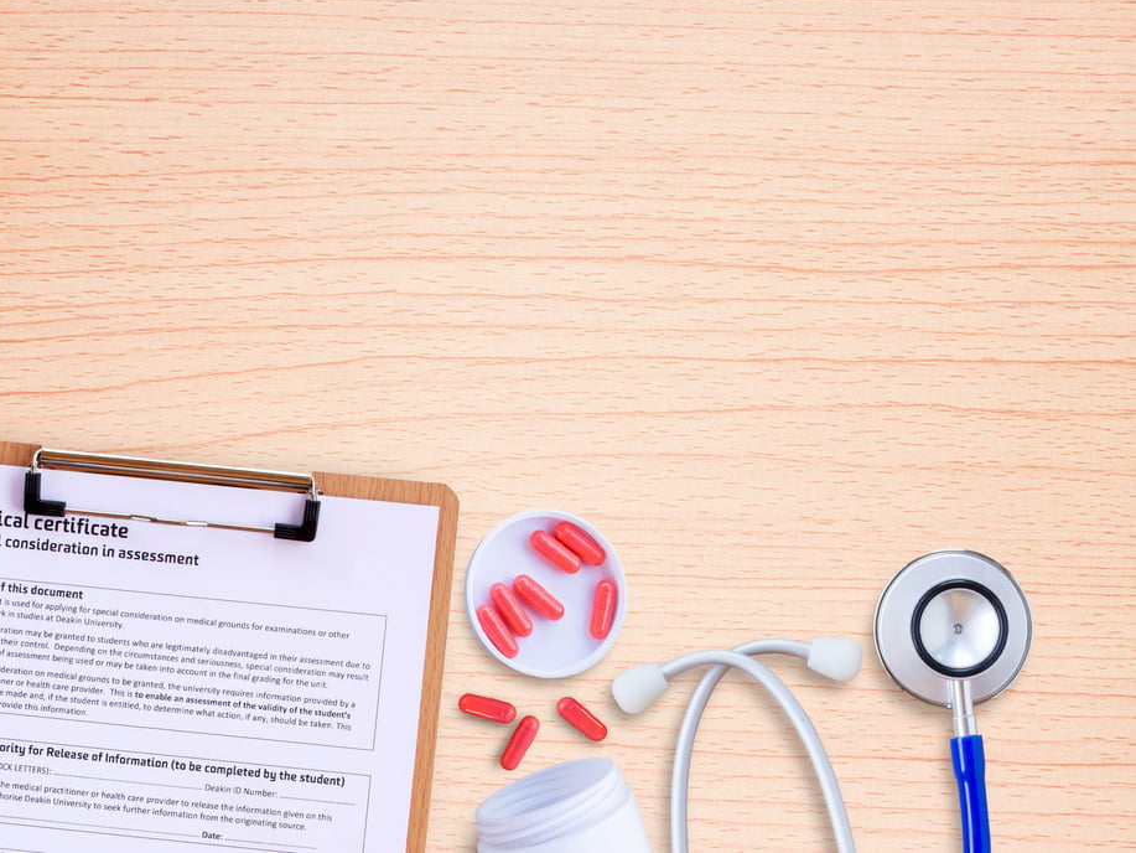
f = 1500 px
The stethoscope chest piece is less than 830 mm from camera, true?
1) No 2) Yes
2
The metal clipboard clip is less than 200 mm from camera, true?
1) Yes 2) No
2
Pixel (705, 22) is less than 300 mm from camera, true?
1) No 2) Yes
1
